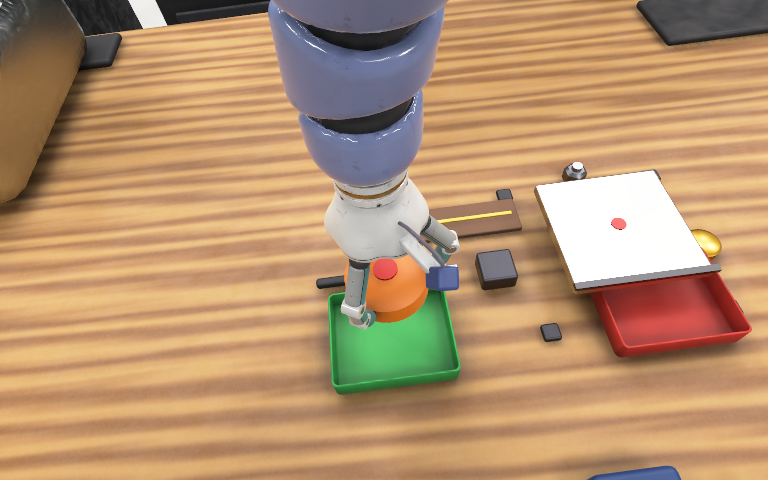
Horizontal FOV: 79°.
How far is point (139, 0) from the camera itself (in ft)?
9.324

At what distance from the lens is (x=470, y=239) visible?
718mm

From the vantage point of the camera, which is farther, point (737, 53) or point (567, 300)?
point (737, 53)

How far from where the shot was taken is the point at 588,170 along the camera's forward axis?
78.0cm

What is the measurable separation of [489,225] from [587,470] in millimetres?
348

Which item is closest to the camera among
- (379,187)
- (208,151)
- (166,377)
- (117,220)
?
(379,187)

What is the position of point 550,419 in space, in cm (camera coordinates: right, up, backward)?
(20.0, -21.6, -56.0)

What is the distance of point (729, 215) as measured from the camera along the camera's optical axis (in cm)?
70.8

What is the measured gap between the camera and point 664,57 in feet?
3.068

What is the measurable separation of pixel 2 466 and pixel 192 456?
0.240m

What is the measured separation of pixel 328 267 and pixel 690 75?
2.584 ft

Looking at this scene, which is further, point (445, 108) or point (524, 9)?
point (524, 9)

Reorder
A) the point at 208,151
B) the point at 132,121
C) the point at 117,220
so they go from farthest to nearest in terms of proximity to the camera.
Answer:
the point at 132,121 > the point at 208,151 > the point at 117,220

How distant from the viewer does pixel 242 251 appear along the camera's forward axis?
29.02 inches

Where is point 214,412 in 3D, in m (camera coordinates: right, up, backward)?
(-0.216, -0.220, -0.595)

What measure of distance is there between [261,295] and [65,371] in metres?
0.280

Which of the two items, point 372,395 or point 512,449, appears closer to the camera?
point 512,449

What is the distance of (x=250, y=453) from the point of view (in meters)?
0.563

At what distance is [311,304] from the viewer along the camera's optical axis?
2.210 ft

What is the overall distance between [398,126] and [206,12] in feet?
5.580

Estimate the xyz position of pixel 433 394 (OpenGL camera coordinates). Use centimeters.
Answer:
(6.2, -19.5, -58.8)

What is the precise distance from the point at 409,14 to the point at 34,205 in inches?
35.42

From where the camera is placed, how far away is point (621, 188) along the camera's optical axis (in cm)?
67.7
